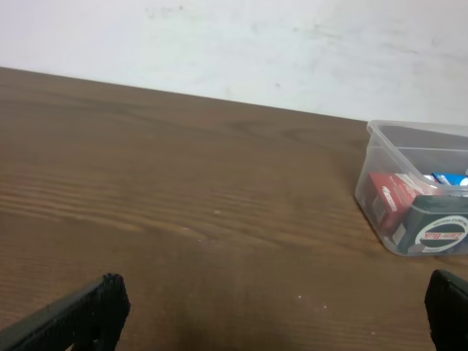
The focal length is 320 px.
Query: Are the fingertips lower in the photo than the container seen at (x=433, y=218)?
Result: Yes.
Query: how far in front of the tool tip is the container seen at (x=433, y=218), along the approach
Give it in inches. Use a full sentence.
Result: The container seen at (x=433, y=218) lies ahead of the gripper tips, along the gripper axis, by 7.0 in.
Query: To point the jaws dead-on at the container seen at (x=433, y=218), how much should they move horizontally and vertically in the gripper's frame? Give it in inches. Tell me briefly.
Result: The gripper should go 6.0 in right and 3.7 in down.
